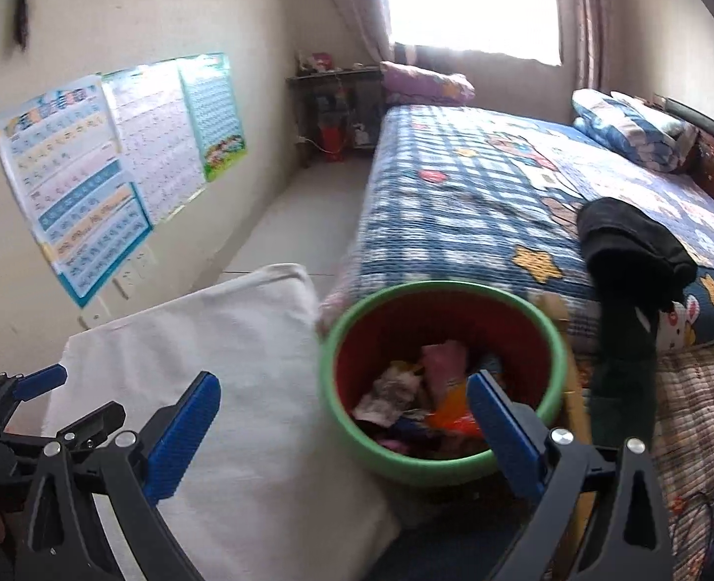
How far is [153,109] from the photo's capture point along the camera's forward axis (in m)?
0.747

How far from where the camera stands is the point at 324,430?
12.33 inches

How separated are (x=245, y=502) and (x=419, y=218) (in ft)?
1.663

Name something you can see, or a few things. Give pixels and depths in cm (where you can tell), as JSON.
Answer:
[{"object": "bin", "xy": [438, 294], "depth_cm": 37.8}, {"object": "black garment", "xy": [634, 245]}, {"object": "bed", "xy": [470, 195], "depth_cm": 61.4}]

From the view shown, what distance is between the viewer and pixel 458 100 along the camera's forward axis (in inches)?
64.22

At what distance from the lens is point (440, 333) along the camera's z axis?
399mm

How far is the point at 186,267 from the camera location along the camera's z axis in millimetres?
1066

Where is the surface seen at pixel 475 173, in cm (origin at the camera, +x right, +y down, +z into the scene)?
(31.5, -30.8, 72.3)

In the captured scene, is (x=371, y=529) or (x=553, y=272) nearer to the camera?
(x=371, y=529)

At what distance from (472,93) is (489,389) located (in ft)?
6.992

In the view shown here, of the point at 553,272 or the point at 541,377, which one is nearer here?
the point at 541,377

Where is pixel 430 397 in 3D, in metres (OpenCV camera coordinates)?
(0.096, 0.139, 0.375)

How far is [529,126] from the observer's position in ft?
4.104

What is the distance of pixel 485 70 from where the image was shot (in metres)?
1.768

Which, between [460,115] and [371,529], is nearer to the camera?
[371,529]

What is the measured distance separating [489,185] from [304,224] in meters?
1.066

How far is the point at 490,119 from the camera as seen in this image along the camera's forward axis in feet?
4.338

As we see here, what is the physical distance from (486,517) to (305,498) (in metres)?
0.180
